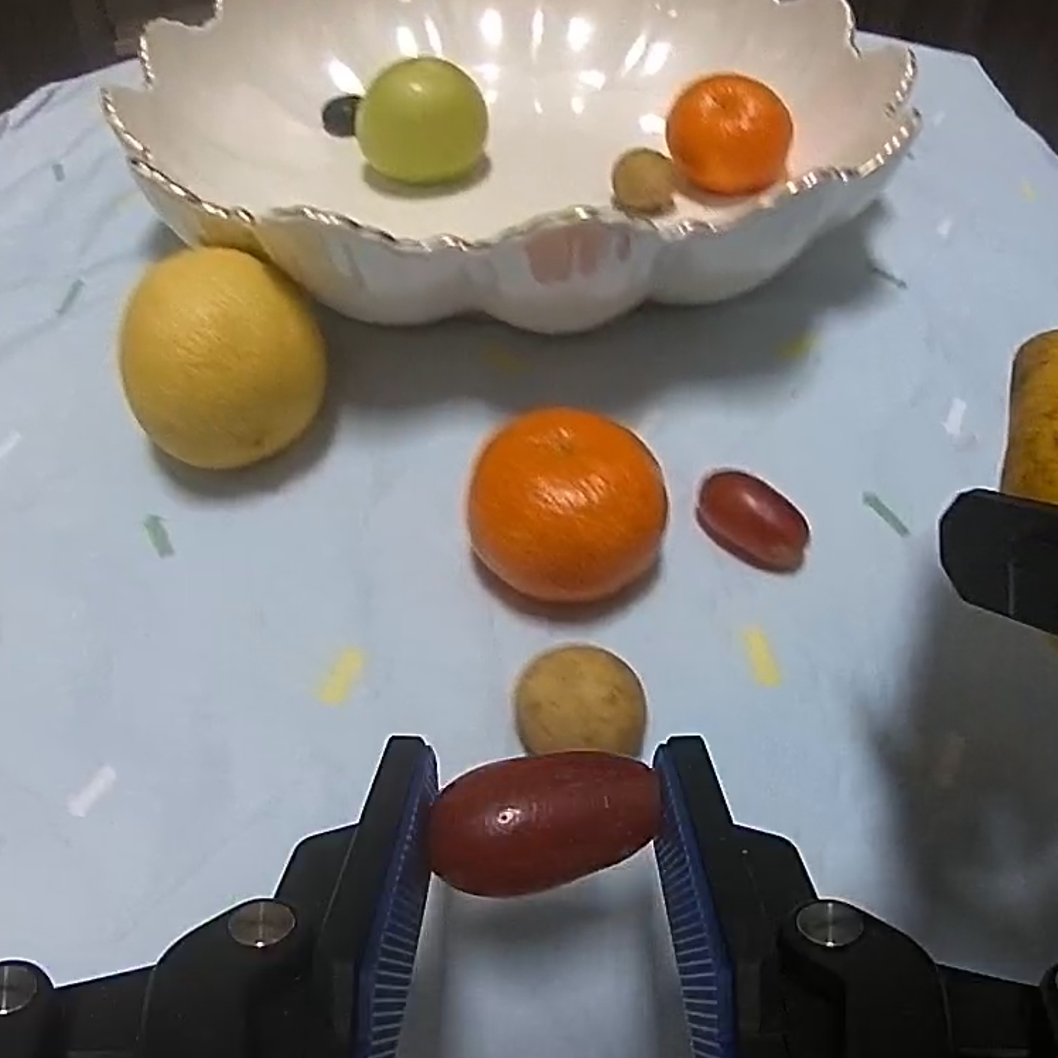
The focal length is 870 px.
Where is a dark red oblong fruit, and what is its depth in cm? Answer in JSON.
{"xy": [533, 821], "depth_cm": 10.7}
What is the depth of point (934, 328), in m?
0.268
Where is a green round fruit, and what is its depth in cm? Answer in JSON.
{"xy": [423, 119], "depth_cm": 27.3}
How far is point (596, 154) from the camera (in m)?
0.319
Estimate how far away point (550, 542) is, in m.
0.183
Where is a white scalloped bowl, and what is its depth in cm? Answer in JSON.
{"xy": [580, 36], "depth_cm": 35.2}
